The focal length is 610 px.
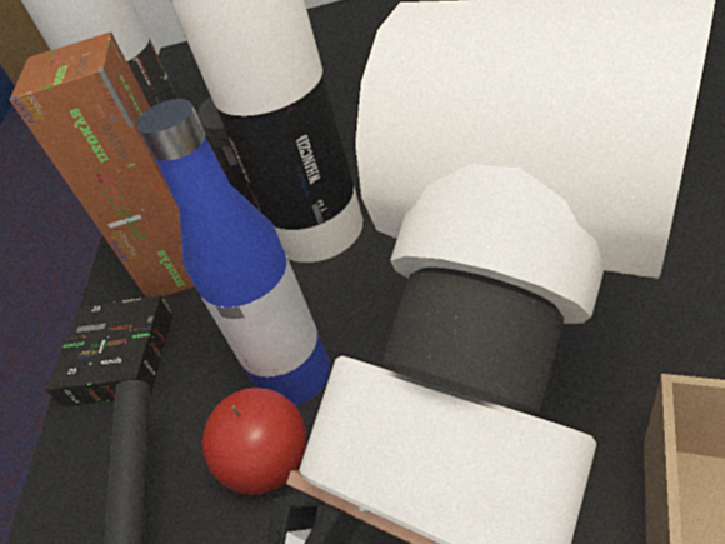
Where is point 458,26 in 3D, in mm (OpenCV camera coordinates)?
(35, -90, 225)

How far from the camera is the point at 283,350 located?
0.40 meters

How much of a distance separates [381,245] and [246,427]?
23.0 cm

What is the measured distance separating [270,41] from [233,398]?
9.37 inches

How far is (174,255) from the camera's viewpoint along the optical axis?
20.83 inches

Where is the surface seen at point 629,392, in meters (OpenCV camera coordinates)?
(0.174, 0.079, 0.403)

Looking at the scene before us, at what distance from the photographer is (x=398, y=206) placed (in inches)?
9.66

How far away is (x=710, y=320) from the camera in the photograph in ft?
1.40

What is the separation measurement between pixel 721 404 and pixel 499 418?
0.18 m

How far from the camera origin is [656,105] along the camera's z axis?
0.19 metres

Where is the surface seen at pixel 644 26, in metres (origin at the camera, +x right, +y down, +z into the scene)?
(0.090, -0.078, 0.198)

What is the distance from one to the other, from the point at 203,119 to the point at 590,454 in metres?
0.47

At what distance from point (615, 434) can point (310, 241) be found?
11.11 inches

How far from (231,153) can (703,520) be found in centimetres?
45.5

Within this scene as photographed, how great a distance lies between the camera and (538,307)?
0.709ft

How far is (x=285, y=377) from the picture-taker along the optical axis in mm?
422

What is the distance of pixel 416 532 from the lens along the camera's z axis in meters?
0.21

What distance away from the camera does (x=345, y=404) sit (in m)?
0.24
